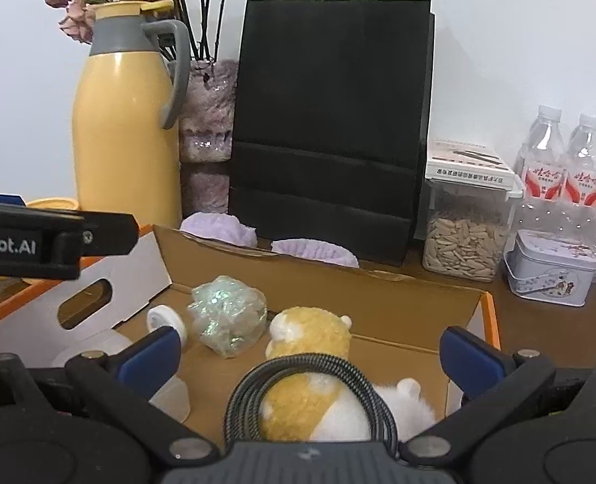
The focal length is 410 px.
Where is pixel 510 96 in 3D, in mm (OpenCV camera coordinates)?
(294, -200, 484)

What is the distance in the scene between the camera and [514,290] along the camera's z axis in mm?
441

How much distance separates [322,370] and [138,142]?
0.340m

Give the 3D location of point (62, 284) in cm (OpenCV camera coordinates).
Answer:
(-19.4, 3.6, 29.4)

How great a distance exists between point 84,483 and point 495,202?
1.520 feet

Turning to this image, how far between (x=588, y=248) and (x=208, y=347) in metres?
0.465

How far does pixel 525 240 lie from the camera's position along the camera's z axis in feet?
1.449

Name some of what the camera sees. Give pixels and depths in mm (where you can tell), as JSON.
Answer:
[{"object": "coiled braided cable", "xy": [308, 389]}, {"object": "plush toy", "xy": [311, 331], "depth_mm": 259}]

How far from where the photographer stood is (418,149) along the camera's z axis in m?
0.446

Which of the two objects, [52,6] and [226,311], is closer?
[226,311]

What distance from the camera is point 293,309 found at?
0.277m

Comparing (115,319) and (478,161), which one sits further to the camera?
(478,161)

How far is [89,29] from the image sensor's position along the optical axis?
0.450 m

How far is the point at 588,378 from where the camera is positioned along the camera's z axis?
0.230ft

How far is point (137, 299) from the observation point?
374 millimetres

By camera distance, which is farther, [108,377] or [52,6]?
[52,6]

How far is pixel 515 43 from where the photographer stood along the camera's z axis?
45.3 centimetres

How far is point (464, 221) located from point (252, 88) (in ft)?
1.049
